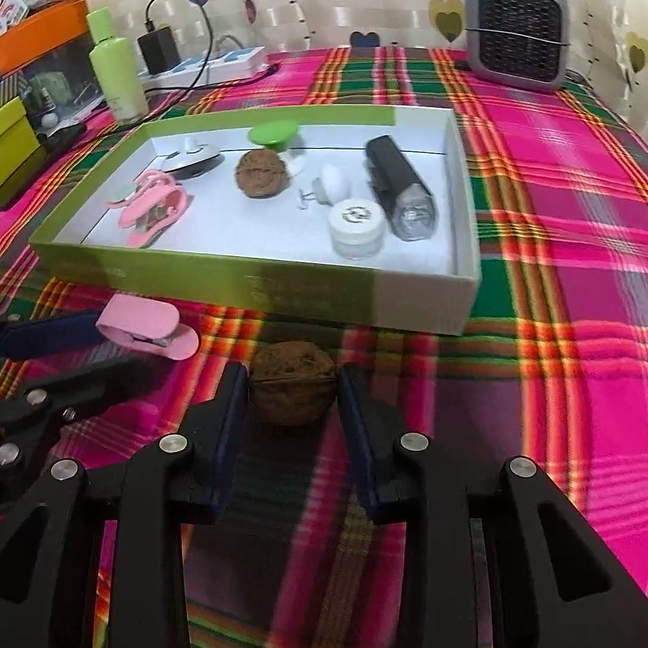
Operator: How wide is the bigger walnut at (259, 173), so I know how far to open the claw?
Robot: 3.0 centimetres
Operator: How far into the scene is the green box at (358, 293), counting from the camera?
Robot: 13.3 centimetres
